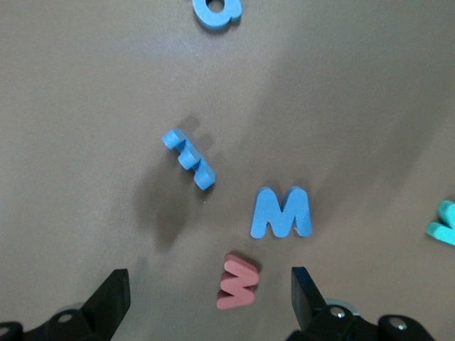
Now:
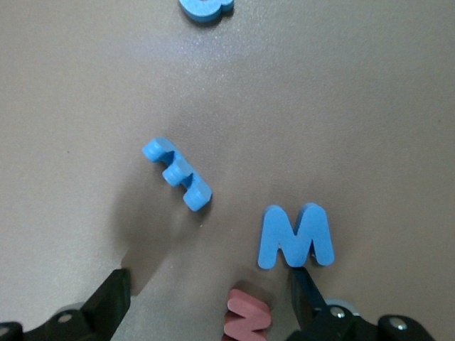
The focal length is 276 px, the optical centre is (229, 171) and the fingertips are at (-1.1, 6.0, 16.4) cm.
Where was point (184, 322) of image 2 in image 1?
[187, 280]
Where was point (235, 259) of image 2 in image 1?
[232, 230]
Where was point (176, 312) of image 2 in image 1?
[181, 273]
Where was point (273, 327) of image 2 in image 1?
[260, 285]
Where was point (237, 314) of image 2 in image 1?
[231, 273]
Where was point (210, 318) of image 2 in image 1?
[209, 277]
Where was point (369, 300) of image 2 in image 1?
[338, 265]
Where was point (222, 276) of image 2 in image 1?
[221, 243]
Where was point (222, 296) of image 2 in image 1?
[220, 259]
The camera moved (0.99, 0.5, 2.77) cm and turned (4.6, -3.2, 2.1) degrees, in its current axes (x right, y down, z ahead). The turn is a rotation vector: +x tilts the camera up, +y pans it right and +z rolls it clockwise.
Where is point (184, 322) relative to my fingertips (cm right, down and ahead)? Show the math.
Match in image 1: (187, 280)
Lens distortion: small
Without the rotation = (187, 280) rotated by (-4.6, 3.2, -2.1) degrees = (206, 307)
Shift in x = 206 - 184 = 22 px
Pixels from centre = 206 - 229 = -23 px
Depth = (focal length × move right - pixels from centre × move ahead) / shift = (276 × 0.99 - (-23) × 2.77) / 22 = (273.24 - (-63.71)) / 22 = 336.95 / 22 = 15.3 cm
Right of the camera = (x - centre x) × depth / focal length = (184 - 229) × 15.3 / 276 = -2.5 cm
Down from the camera = (y - centre y) × depth / focal length = (322 - 171) × 15.3 / 276 = 8.4 cm
Offset = (right, down, depth) - fingertips = (-2.5, 8.4, 15.3) - (-1.1, 6.0, 16.4) = (-1.4, 2.4, -1.1) cm
Would closing now pinch that exact spot? no
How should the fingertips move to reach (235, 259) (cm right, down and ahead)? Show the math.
Match in image 1: (232, 230)
Lens distortion: small
Without the rotation = (232, 230) rotated by (-4.6, 3.2, -2.1) degrees = (250, 253)
Shift in x = 250 - 235 = 15 px
Pixels from centre = 250 - 229 = 21 px
Depth = (focal length × move right - pixels from centre × move ahead) / shift = (276 × 0.99 - 21 × 2.77) / 15 = (273.24 - 58.17) / 15 = 215.07 / 15 = 14.3 cm
Right of the camera = (x - centre x) × depth / focal length = (235 - 229) × 14.3 / 276 = 0.3 cm
Down from the camera = (y - centre y) × depth / focal length = (259 - 171) × 14.3 / 276 = 4.6 cm
Offset = (right, down, depth) - fingertips = (0.3, 4.6, 14.3) - (-1.1, 6.0, 16.4) = (1.4, -1.4, -2.1) cm
Would closing now pinch that exact spot? maybe
